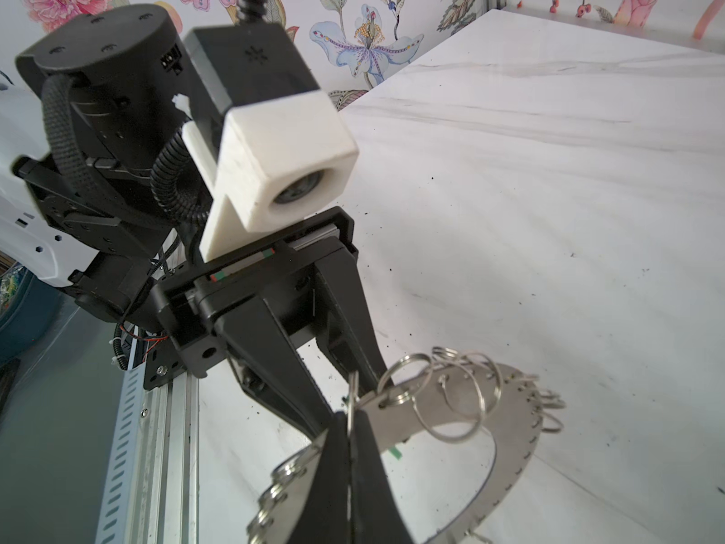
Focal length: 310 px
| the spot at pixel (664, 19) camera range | 414 millimeters. |
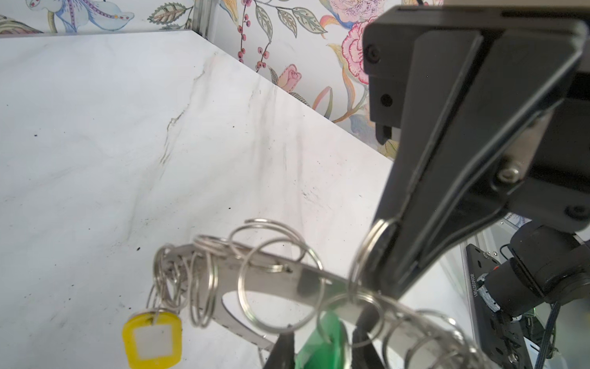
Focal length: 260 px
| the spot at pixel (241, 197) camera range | 340 millimeters. |
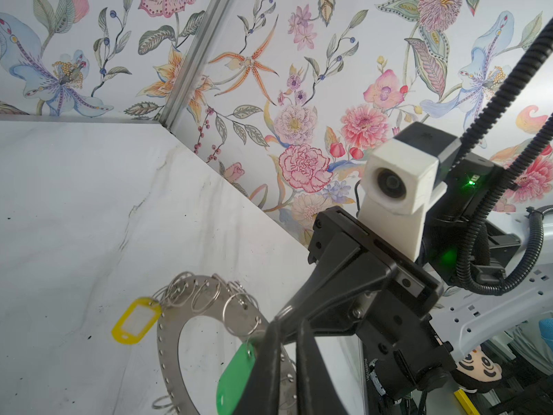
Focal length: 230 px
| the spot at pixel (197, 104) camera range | 710 millimeters. |
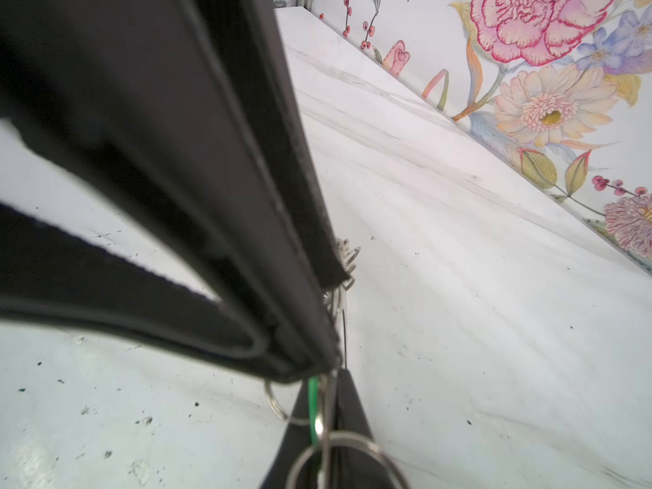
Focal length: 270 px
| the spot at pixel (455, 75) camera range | 455 millimeters. |
